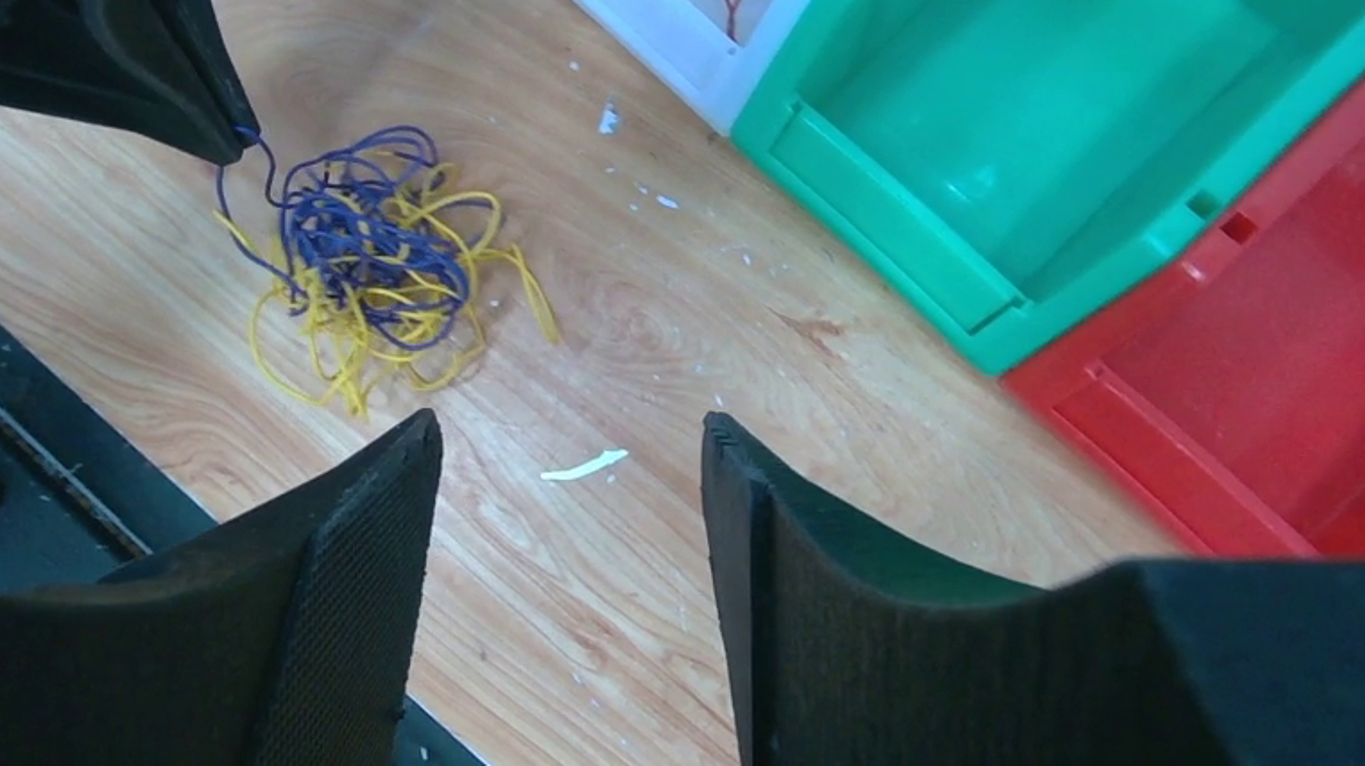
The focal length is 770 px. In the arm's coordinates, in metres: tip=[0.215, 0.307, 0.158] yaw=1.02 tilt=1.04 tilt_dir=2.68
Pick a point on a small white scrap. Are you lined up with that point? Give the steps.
Small white scrap: at (608, 457)
Spot straight below the gripper: (644, 449)
Error right in the image: about -0.015 m
Error up in the image: about -0.003 m
Image right, in the arm's axes = (cos(yaw), sin(yaw)) = (cos(1.02), sin(1.02)) = (0.523, 0.852)
Image up, in the arm's axes = (-sin(yaw), cos(yaw)) = (-0.852, 0.523)
Move = error right * image right + error up * image up = -0.015 * (0.523, 0.852) + (-0.003) * (-0.852, 0.523) = (-0.005, -0.014) m
Goal = tip + move = (0.215, 0.307) + (-0.005, -0.014) = (0.210, 0.293) m
Distance to move = sqrt((-0.005)^2 + (-0.014)^2) = 0.015 m
Lined up (within 0.02 m)? 0.015 < 0.02, so yes
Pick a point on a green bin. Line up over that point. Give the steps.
Green bin: at (1050, 72)
Spot straight below the gripper: (644, 449)
Error right in the image: about 0.153 m
Error up in the image: about 0.139 m
Image right, in the arm's axes = (cos(yaw), sin(yaw)) = (cos(1.02), sin(1.02)) = (0.523, 0.852)
Image up, in the arm's axes = (-sin(yaw), cos(yaw)) = (-0.852, 0.523)
Move = error right * image right + error up * image up = 0.153 * (0.523, 0.852) + 0.139 * (-0.852, 0.523) = (-0.038, 0.203) m
Goal = tip + move = (0.215, 0.307) + (-0.038, 0.203) = (0.177, 0.510) m
Distance to move = sqrt((-0.038)^2 + 0.203^2) = 0.207 m
Lined up before the move (within 0.02 m)? 0.207 >= 0.02, so no
